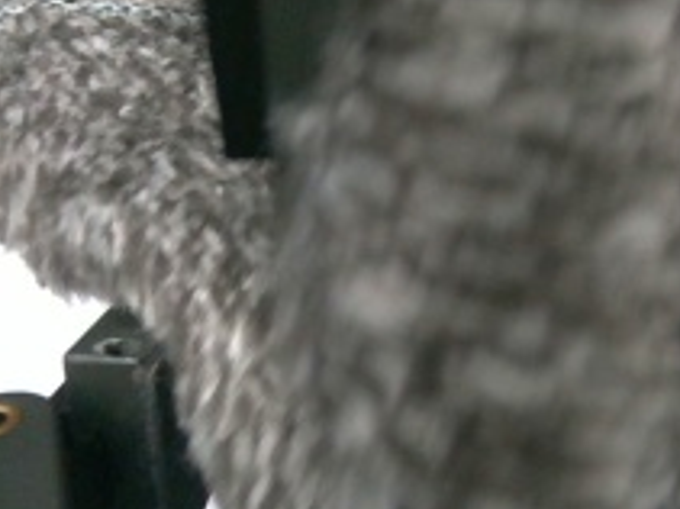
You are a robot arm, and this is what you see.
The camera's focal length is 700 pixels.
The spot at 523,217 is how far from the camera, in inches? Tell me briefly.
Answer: About 1.9 inches from the camera.
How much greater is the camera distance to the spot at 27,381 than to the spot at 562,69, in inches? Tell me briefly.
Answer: Something like 2.6 inches.
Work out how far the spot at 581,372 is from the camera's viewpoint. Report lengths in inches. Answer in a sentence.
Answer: The depth is 2.0 inches.
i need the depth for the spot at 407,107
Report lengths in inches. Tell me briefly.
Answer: 1.9 inches, roughly.
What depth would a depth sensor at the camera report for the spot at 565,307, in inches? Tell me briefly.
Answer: About 1.9 inches from the camera.
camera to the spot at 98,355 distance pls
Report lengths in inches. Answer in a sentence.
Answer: I'd say 2.6 inches.
